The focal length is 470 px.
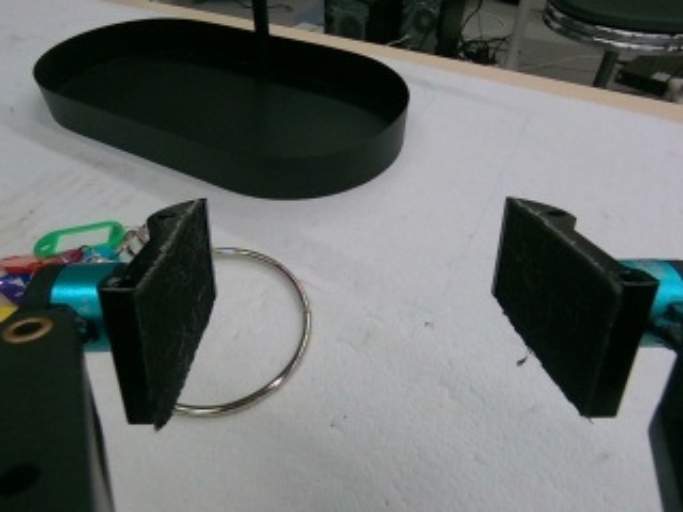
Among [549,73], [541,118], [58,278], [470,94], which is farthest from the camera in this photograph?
[549,73]

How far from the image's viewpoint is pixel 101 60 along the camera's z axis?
15.67 inches

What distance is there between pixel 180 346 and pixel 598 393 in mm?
76

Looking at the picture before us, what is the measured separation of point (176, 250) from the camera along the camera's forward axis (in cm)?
8.9

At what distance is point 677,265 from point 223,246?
0.199 metres

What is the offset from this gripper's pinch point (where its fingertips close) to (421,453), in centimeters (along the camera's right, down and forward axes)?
(2.6, 6.5, 5.6)

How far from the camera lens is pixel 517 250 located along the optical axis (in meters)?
0.104

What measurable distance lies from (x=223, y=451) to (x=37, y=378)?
12.1cm

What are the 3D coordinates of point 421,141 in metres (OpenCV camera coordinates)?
(0.054, -0.078, 0.319)

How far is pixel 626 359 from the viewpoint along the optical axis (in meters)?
0.078

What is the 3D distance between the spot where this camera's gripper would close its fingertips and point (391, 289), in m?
0.114

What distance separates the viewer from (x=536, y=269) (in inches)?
3.81

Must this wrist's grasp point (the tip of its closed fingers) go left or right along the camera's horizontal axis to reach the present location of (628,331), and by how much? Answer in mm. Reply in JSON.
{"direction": "right", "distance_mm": 43}

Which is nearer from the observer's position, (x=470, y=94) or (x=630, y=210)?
(x=630, y=210)

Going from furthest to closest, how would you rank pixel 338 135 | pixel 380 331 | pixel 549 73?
pixel 549 73, pixel 338 135, pixel 380 331

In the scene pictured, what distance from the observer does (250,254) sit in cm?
23.8

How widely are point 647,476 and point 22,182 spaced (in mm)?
351

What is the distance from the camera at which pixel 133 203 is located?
267 mm

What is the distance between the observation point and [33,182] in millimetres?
282

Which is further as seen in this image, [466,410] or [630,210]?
[630,210]

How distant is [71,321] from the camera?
0.071 m

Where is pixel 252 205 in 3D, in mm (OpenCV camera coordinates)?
(-52, -29, 268)

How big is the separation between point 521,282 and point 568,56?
88.22 inches

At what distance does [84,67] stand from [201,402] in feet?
1.139

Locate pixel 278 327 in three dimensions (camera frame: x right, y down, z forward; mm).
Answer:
(-28, 32, 207)

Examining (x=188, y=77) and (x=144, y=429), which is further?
(x=188, y=77)

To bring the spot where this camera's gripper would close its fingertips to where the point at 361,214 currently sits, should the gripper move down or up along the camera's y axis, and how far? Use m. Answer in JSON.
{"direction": "up", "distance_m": 0.030}
